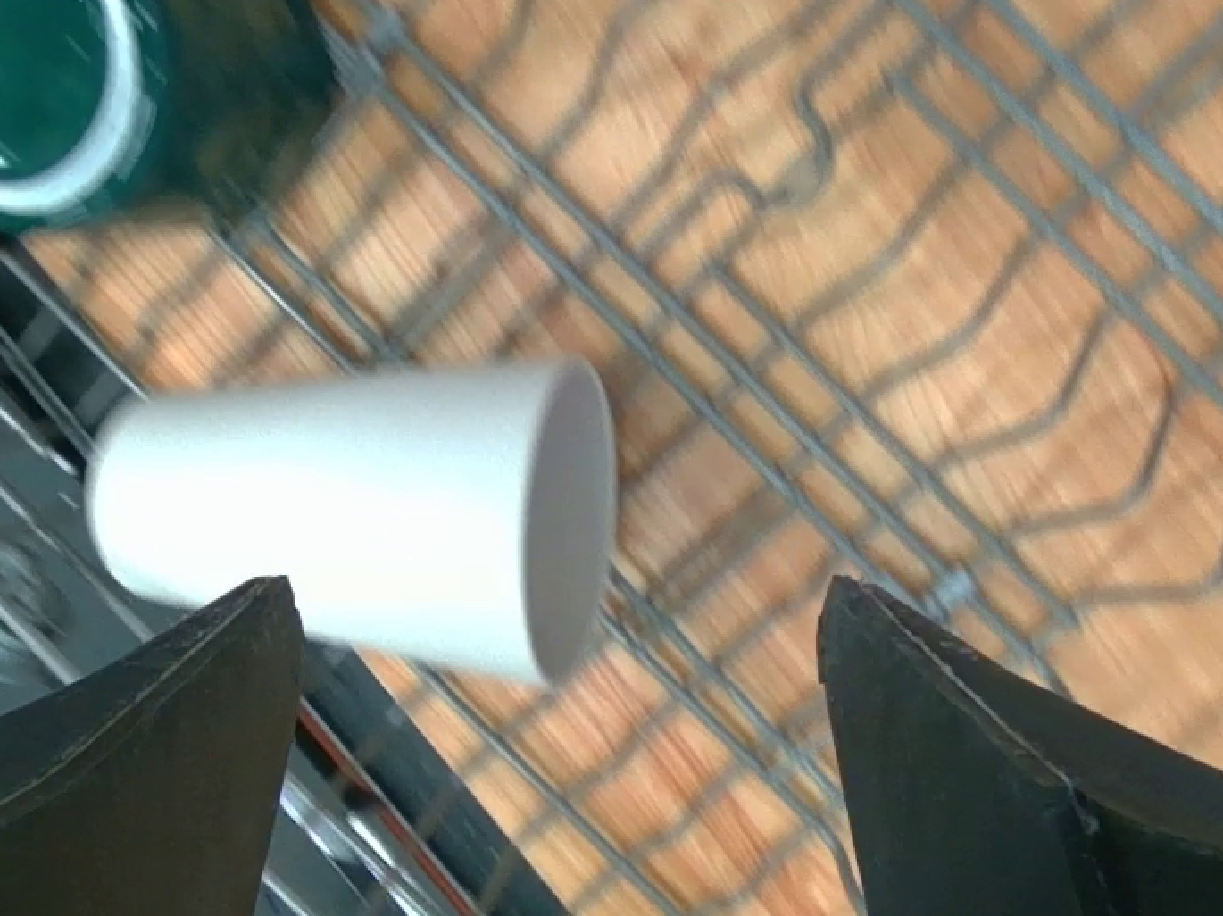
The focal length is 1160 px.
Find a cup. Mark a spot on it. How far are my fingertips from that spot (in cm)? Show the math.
Where the fingertips would meet: pixel (557, 601), depth ~ 14.9 cm
Cup: pixel (406, 488), depth ~ 26.8 cm
Ahead = object depth - fingertip depth = 26.8 - 14.9 = 11.9 cm
Right of the fingertips ~ -3.6 cm
Down from the fingertips ~ -1.3 cm
Total distance = sqrt(ahead**2 + right**2 + down**2) = sqrt(11.9**2 + (-3.6)**2 + (-1.3)**2) = 12.5 cm
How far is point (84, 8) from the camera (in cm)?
25.9
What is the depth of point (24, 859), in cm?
7.4
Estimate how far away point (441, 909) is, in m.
0.404
